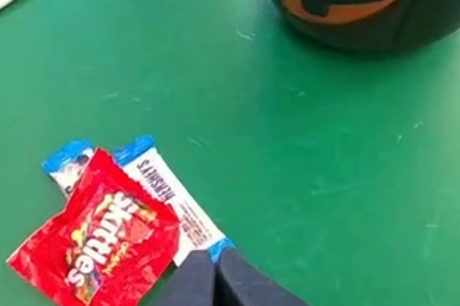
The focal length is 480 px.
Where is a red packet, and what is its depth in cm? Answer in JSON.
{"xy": [96, 255], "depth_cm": 24.9}
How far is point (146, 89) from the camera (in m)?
0.323
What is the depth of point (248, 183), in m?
0.282
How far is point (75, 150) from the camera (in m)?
0.298
